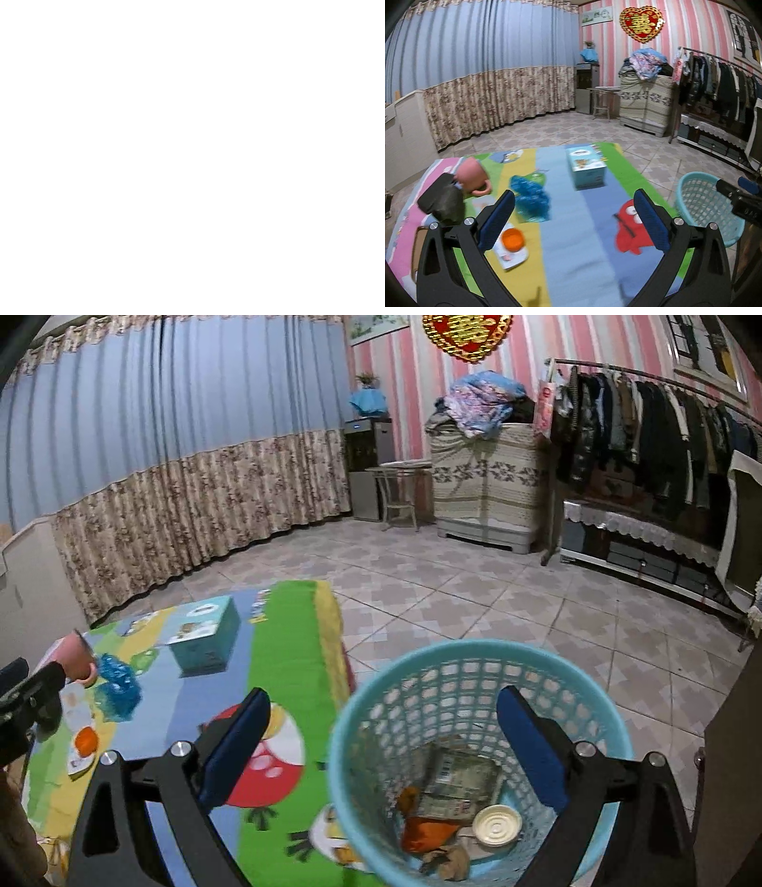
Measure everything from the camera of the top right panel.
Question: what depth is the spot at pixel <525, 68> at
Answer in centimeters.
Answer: 210.8 cm

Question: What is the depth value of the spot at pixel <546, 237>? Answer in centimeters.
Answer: 20.8 cm

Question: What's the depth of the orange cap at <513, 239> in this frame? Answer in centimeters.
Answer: 19.1 cm

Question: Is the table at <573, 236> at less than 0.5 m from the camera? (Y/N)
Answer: Y

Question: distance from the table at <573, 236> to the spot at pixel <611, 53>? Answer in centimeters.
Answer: 292.5 cm

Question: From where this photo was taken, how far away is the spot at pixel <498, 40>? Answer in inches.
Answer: 61.0 in

